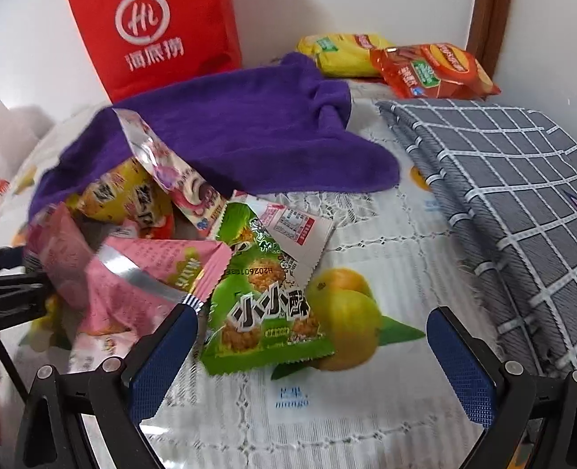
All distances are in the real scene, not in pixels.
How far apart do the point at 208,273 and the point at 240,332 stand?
3.0cm

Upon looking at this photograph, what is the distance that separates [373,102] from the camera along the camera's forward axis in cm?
29.9

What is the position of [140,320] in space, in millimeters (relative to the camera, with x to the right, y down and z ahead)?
(-75, 43, 120)

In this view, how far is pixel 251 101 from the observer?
1.040ft

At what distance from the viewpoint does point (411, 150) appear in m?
0.221

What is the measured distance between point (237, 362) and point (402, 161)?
21.0 centimetres

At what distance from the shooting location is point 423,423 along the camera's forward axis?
10.6cm

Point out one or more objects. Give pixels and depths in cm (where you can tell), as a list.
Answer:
- green snack packet (261, 304): 12.3 cm
- red paper bag (158, 14)

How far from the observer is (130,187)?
0.172 meters

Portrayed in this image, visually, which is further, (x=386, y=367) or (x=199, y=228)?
(x=199, y=228)

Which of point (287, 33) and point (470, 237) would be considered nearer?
point (470, 237)

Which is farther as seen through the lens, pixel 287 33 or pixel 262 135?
pixel 287 33

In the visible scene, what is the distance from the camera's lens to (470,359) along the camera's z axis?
6.6cm

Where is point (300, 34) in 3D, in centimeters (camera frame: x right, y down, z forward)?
(1.4, -36.1, 40.1)

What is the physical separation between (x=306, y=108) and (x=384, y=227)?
0.583ft

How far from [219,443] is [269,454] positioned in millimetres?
27

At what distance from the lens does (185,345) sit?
0.315ft

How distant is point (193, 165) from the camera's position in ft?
0.648
